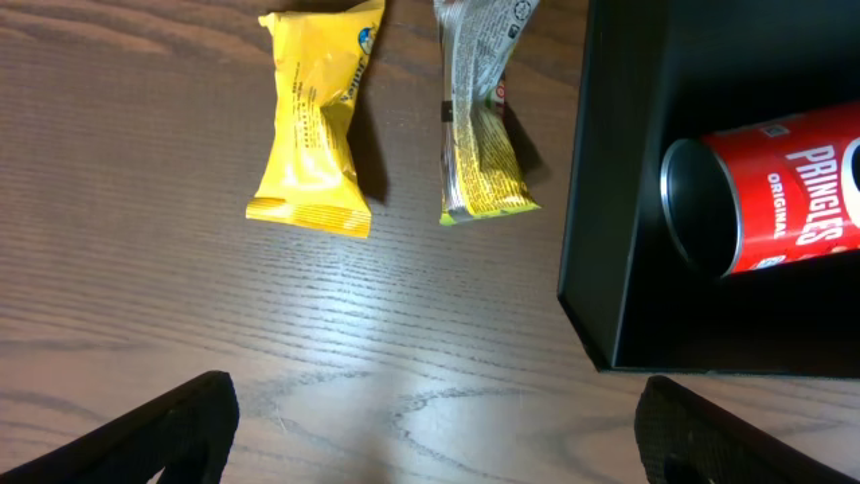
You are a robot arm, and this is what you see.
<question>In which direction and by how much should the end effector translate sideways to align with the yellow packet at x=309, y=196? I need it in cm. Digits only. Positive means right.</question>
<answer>-6.2</answer>
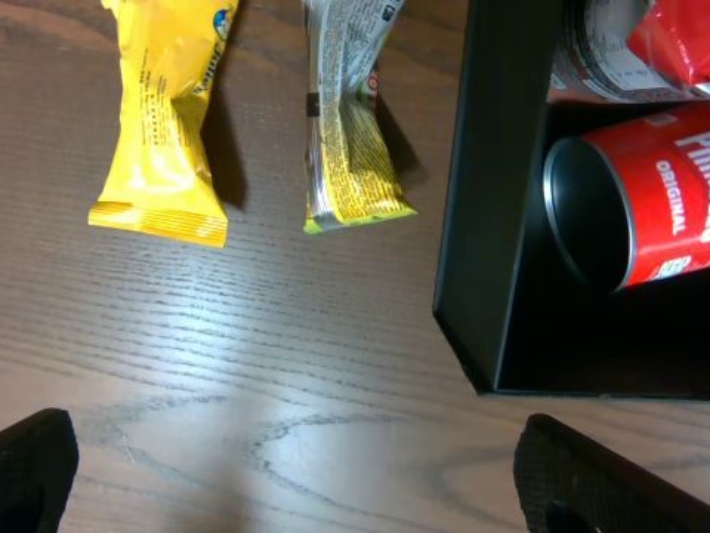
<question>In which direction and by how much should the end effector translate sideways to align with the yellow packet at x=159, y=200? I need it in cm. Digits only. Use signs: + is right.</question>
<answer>-6.0</answer>
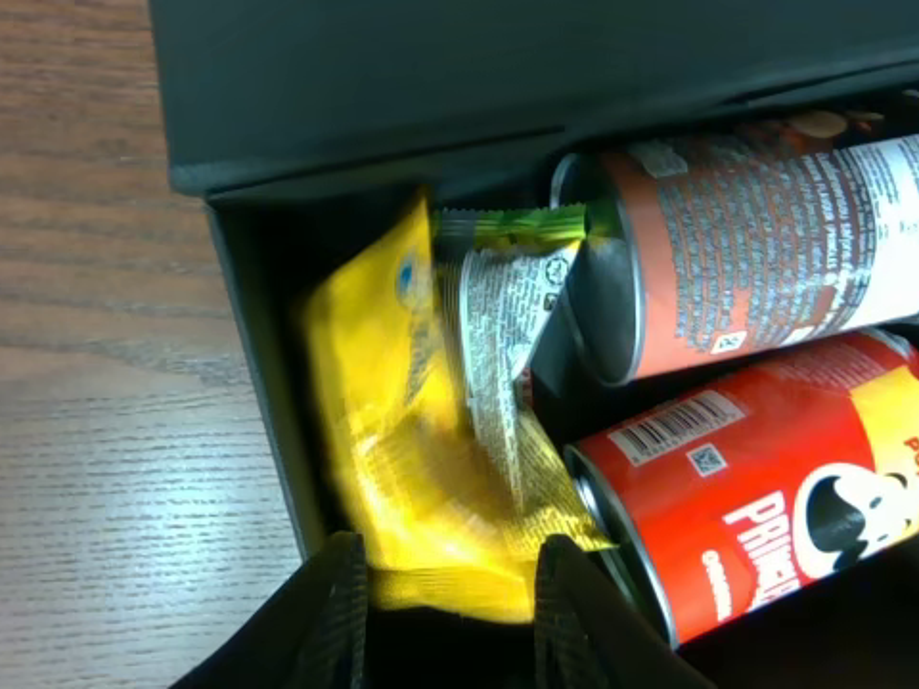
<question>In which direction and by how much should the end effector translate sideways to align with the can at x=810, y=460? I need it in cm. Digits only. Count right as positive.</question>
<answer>9.9</answer>
